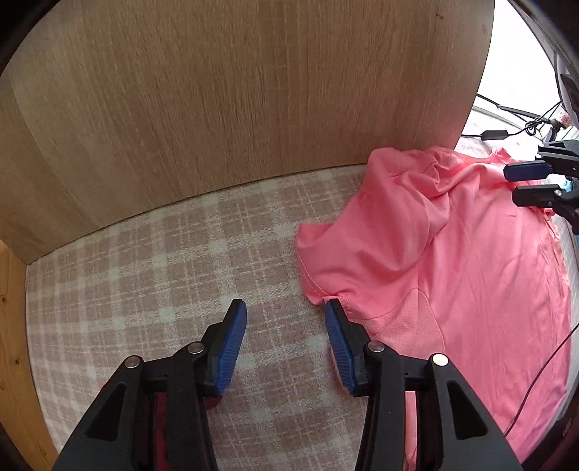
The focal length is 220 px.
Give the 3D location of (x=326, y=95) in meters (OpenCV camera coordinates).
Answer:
(0.027, -0.105, 0.130)

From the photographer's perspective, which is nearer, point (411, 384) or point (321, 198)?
point (411, 384)

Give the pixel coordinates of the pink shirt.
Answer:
(452, 261)

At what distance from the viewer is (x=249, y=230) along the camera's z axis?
183 mm

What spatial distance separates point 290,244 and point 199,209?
0.09 m

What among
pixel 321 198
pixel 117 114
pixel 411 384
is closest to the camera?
pixel 411 384

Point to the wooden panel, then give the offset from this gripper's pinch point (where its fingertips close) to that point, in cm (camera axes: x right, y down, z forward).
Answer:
(235, 101), offset (-3.3, -12.6, -1.0)

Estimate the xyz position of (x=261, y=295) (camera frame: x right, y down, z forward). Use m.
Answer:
(-0.020, 0.040, 0.167)

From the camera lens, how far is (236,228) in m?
0.18

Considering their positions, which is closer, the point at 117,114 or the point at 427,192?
the point at 117,114

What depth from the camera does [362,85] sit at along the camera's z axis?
127mm

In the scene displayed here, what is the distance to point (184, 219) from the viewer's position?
184 mm

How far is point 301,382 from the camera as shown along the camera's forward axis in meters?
0.14

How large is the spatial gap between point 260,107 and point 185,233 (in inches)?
4.71

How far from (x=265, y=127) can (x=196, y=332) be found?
0.536 feet

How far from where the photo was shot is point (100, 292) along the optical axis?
156mm

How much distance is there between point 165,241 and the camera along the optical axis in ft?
0.58

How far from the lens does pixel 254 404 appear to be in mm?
137
